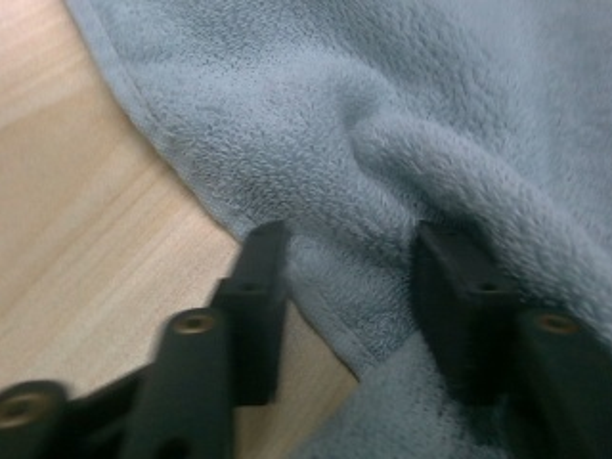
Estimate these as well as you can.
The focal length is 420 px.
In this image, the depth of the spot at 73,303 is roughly 11cm.
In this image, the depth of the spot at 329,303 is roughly 9cm.
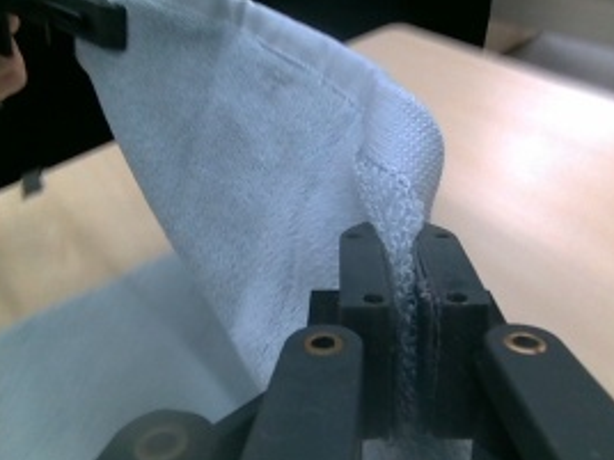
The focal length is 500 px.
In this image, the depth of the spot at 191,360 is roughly 34cm.
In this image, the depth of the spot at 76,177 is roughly 56cm.
